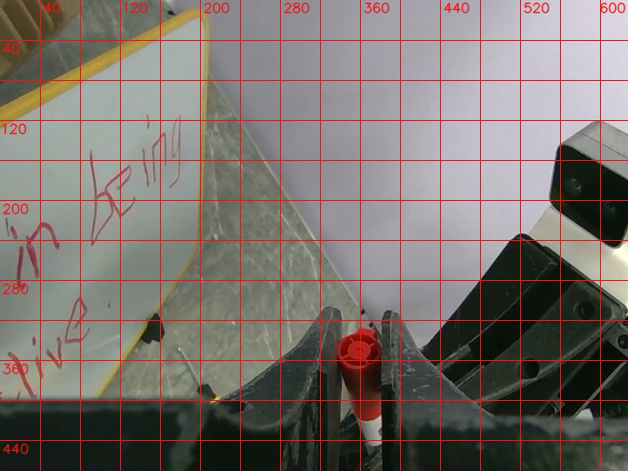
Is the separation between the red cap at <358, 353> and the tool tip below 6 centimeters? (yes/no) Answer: Yes
